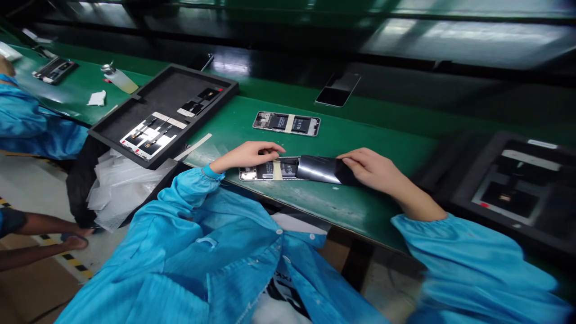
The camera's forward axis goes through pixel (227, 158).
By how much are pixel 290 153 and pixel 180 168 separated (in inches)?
12.32

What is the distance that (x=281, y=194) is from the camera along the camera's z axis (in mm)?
330

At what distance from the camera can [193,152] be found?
40.7 centimetres

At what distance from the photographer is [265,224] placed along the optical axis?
42.8 centimetres

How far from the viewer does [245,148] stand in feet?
0.964

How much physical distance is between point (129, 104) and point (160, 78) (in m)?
0.176

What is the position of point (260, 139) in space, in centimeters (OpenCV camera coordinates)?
(9.3, -7.1, 39.0)

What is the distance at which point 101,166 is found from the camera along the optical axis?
609mm

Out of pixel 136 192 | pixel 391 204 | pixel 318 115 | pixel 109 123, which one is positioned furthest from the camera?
pixel 136 192

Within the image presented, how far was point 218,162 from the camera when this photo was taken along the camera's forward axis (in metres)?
0.295

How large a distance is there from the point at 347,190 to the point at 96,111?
0.877m

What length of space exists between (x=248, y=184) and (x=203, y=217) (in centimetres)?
25.1

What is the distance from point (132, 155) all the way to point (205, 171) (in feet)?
0.789

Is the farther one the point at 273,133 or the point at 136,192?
the point at 136,192

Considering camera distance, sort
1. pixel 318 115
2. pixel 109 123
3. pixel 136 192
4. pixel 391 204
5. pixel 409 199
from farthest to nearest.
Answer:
pixel 136 192 > pixel 109 123 > pixel 318 115 > pixel 391 204 > pixel 409 199

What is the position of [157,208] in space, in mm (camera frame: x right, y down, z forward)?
(-142, 139, 289)

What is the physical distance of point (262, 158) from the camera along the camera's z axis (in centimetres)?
28.7

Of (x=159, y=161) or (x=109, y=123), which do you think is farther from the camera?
(x=109, y=123)

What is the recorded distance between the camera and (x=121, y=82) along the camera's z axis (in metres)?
0.488

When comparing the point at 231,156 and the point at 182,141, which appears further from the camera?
the point at 182,141

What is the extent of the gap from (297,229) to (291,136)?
0.407 meters

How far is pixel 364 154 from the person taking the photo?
0.958 feet

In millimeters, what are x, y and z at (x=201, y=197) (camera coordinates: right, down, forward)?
(-66, 136, 368)
